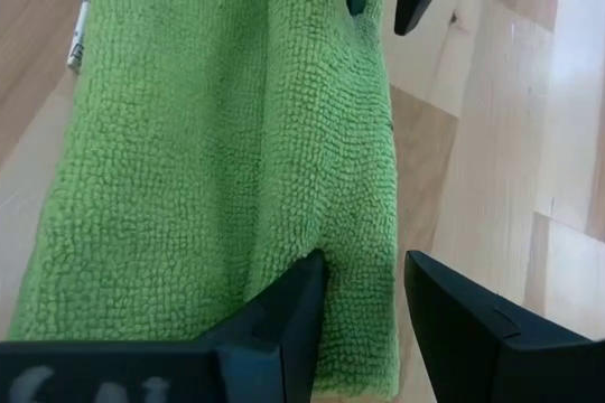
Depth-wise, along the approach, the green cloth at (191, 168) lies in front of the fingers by 0.7 inches.
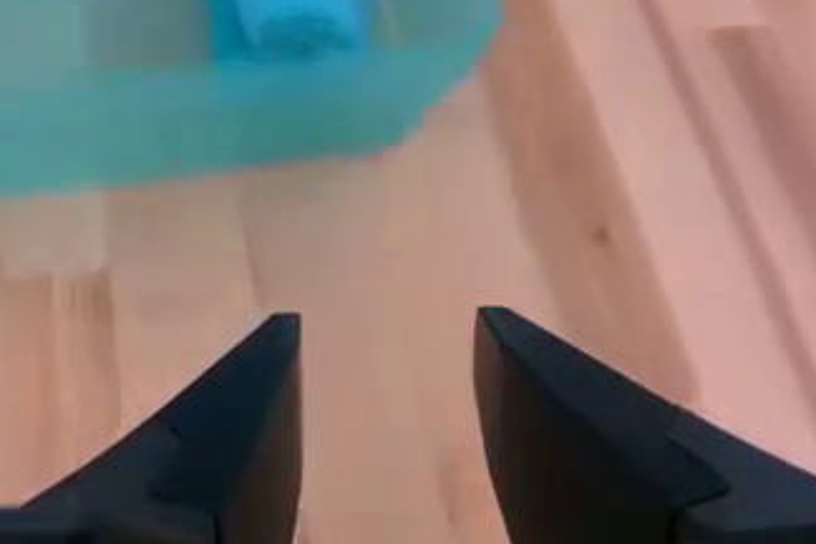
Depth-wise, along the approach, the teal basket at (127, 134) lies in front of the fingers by 5.3 inches.
